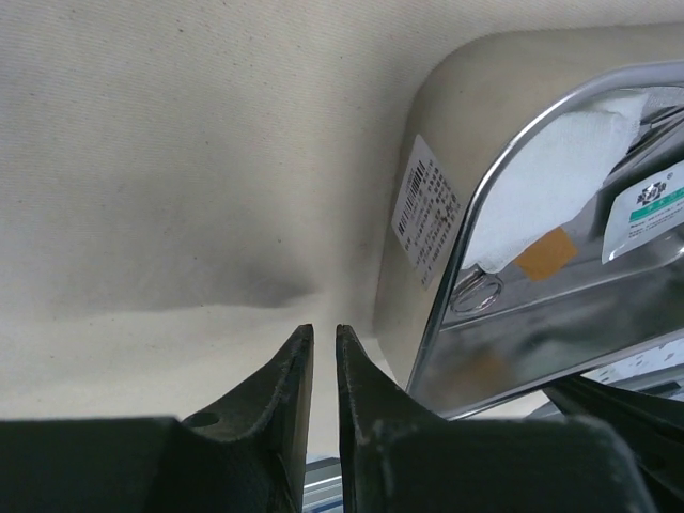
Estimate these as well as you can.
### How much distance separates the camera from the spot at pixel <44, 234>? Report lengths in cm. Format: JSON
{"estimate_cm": 10.4}

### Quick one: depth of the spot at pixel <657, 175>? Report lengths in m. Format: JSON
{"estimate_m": 0.175}

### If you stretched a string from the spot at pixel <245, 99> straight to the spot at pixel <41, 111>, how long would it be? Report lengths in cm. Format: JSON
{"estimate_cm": 4.2}

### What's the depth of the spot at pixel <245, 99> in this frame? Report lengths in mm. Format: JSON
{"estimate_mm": 99}

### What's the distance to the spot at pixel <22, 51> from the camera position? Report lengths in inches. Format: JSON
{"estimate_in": 3.1}

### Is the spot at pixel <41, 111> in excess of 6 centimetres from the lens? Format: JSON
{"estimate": true}

